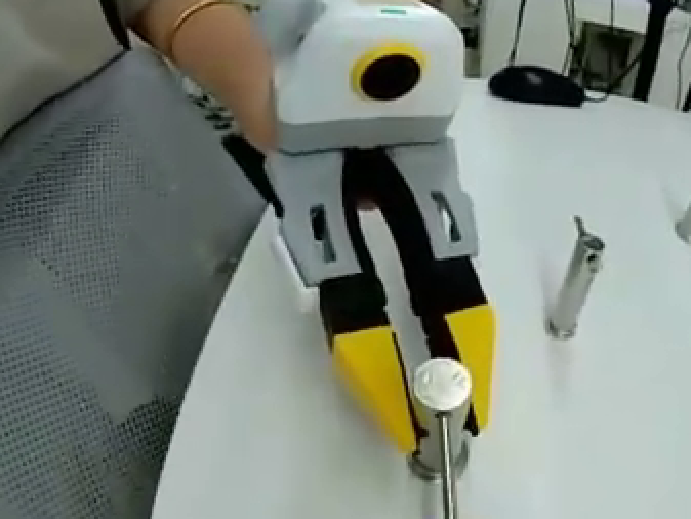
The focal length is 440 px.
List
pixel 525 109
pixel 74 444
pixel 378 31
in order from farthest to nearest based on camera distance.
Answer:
pixel 525 109
pixel 74 444
pixel 378 31

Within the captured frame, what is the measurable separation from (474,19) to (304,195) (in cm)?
387.7

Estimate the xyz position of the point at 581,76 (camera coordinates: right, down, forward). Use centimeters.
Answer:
(130.9, -116.6, 216.5)

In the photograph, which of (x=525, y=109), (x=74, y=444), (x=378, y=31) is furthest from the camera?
(x=525, y=109)

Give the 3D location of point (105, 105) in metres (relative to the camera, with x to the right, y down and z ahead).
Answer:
(-0.162, -0.107, 0.243)

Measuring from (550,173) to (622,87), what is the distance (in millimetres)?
2340

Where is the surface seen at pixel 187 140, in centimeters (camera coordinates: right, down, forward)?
(-11.7, -8.9, 29.5)

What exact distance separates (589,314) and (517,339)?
0.049 metres

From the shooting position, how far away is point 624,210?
0.925 feet

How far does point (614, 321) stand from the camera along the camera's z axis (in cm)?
20.9

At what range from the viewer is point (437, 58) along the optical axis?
0.145 m

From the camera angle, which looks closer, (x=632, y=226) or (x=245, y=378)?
(x=245, y=378)

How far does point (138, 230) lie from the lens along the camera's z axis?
0.263 meters

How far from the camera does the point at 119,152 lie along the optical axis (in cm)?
25.2

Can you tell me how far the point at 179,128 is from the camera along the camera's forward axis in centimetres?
28.9

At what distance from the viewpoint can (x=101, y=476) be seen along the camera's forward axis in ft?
0.698

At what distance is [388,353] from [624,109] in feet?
1.561

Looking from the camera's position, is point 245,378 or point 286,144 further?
point 245,378

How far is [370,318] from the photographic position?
15.1 cm

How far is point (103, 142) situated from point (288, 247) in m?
0.175

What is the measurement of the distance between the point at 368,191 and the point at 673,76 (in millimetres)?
2102

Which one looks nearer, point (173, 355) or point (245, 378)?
point (245, 378)

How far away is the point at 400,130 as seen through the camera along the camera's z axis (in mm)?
179
